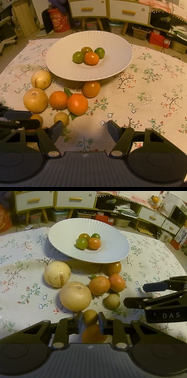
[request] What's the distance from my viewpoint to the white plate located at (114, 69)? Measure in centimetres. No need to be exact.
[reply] 21
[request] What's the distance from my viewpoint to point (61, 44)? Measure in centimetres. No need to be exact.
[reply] 27
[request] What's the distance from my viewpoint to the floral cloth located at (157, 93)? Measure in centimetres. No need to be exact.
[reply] 20
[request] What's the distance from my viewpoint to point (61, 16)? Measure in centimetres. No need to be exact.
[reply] 98
